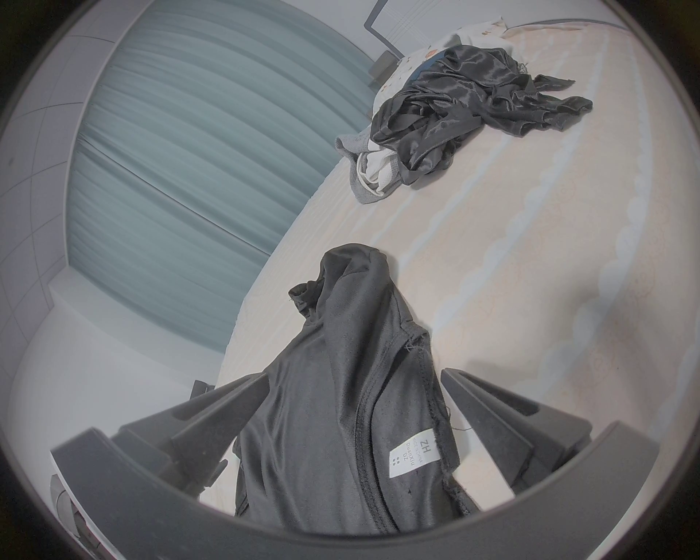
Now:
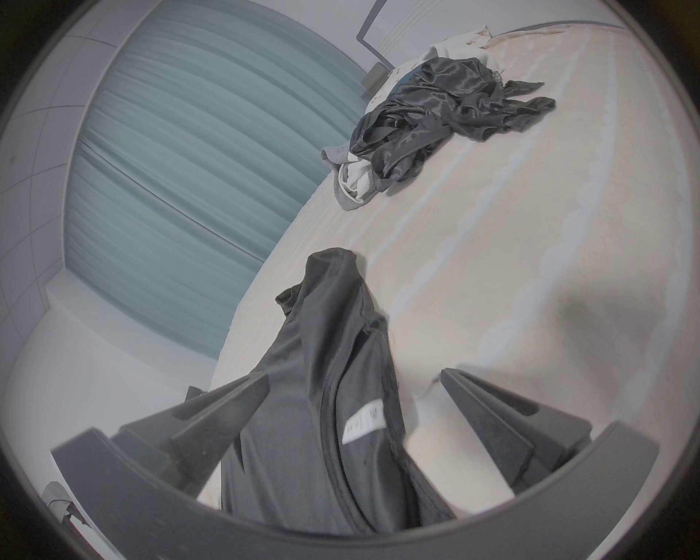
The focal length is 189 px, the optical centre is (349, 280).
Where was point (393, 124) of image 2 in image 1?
[418, 111]
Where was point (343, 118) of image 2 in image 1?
[351, 108]
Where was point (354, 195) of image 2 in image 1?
[374, 187]
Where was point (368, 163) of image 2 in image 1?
[391, 153]
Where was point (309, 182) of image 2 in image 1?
[316, 174]
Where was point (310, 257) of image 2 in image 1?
[327, 253]
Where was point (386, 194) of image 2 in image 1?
[412, 187]
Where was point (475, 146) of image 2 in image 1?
[512, 141]
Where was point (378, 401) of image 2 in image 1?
[429, 432]
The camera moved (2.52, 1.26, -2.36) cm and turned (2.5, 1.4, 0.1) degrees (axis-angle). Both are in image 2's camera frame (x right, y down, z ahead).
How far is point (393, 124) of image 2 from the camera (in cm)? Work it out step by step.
In image 1: (418, 111)
Lens distortion: too large to triangulate
Depth by eye: about 24.4 cm
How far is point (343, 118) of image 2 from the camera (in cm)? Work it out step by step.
In image 1: (351, 108)
Lens distortion: too large to triangulate
Depth by eye: about 111.9 cm
